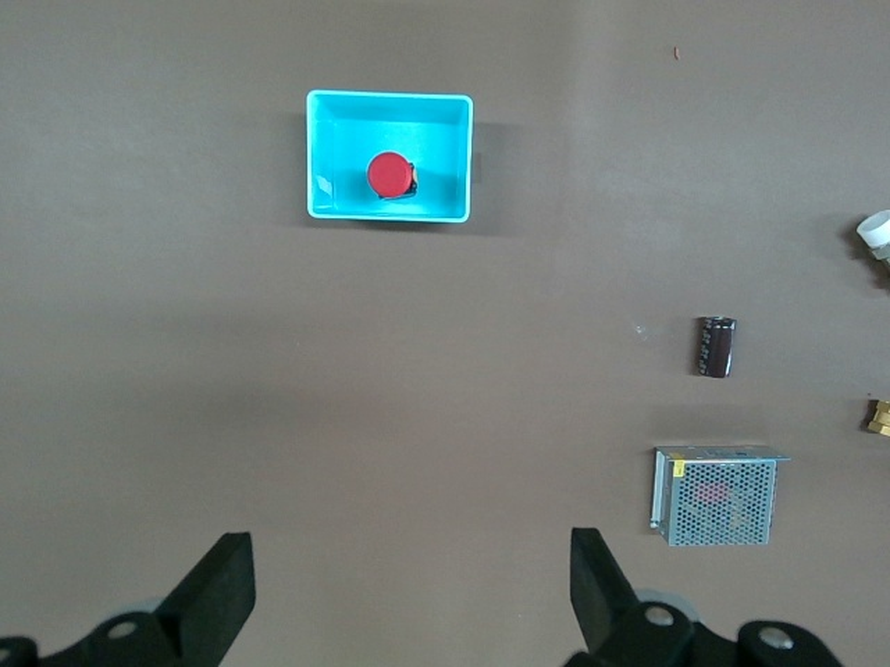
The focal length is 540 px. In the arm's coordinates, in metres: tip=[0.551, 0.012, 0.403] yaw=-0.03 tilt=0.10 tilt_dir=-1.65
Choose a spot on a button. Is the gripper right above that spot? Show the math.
Button: pixel (390, 174)
Where the gripper would land: (441, 327)
Error right in the picture ≈ -0.040 m
Error up in the picture ≈ 0.148 m
Picture right, in the arm's axes = (cos(yaw), sin(yaw)) = (cos(-0.03), sin(-0.03)) = (1.000, -0.030)
Picture up, in the arm's axes = (-sin(yaw), cos(yaw)) = (0.030, 1.000)
Move = error right × picture right + error up × picture up = -0.040 × (1.000, -0.030) + 0.148 × (0.030, 1.000) = (-0.036, 0.149) m
Goal = tip + move = (0.551, 0.012) + (-0.036, 0.149) = (0.515, 0.161) m
Distance to move = √((-0.036)² + 0.149²) = 0.153 m
Lined up (within 0.02 m)? 0.153 ≥ 0.02, so no
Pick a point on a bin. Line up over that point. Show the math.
Bin: pixel (321, 153)
Where the gripper would land: (441, 327)
Error right in the picture ≈ -0.107 m
Error up in the picture ≈ 0.171 m
Picture right, in the arm's axes = (cos(yaw), sin(yaw)) = (cos(-0.03), sin(-0.03)) = (1.000, -0.030)
Picture up, in the arm's axes = (-sin(yaw), cos(yaw)) = (0.030, 1.000)
Move = error right × picture right + error up × picture up = -0.107 × (1.000, -0.030) + 0.171 × (0.030, 1.000) = (-0.102, 0.174) m
Goal = tip + move = (0.551, 0.012) + (-0.102, 0.174) = (0.449, 0.186) m
Distance to move = √((-0.102)² + 0.174²) = 0.202 m
Lined up to begin with (within 0.02 m)? 0.202 ≥ 0.02, so no
